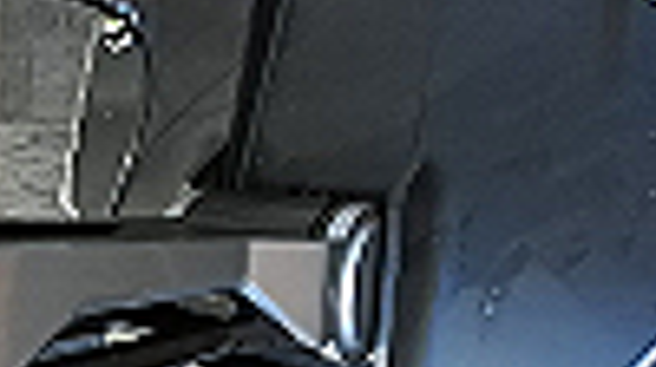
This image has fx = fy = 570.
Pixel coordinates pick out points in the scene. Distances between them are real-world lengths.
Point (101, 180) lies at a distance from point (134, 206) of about 0.065 m.
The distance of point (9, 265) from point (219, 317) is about 0.173 m.
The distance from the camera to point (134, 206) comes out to 0.613 m.
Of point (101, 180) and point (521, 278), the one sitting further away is point (101, 180).
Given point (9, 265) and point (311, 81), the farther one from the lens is point (311, 81).
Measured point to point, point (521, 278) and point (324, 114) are 0.244 m apart.
